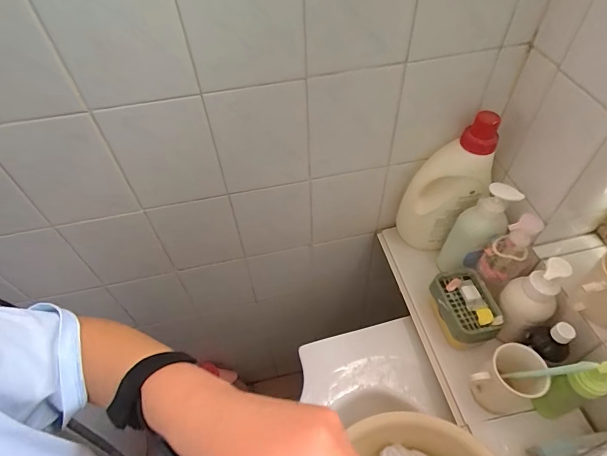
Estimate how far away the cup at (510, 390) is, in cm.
58.2
